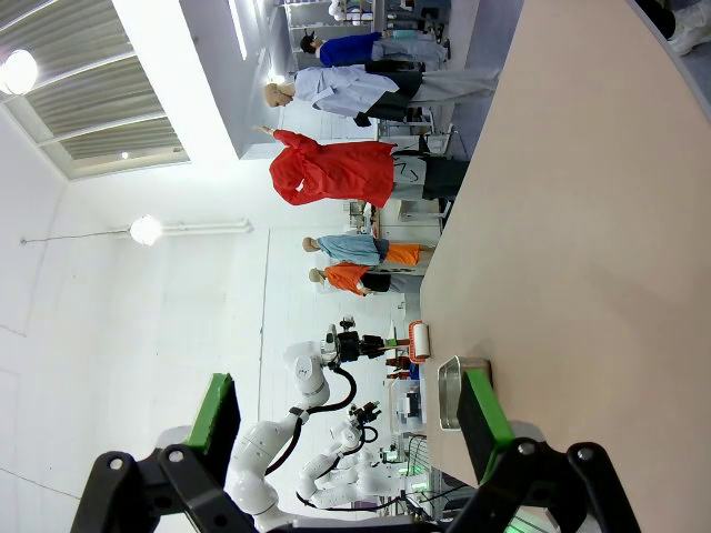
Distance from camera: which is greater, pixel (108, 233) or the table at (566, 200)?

pixel (108, 233)

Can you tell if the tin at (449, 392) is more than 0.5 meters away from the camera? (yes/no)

yes

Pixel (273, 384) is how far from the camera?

4.81 meters

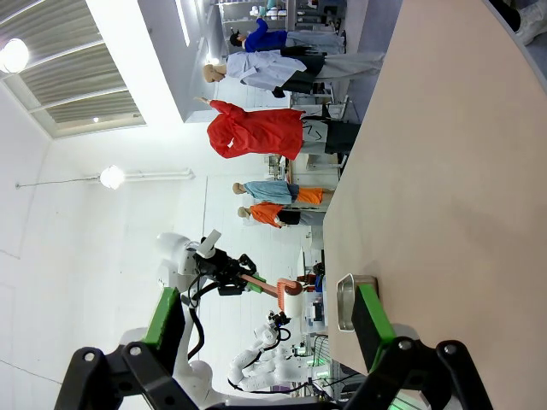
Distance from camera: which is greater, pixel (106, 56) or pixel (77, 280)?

pixel (77, 280)

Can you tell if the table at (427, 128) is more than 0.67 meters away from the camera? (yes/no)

no

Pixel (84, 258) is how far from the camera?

4.36 meters

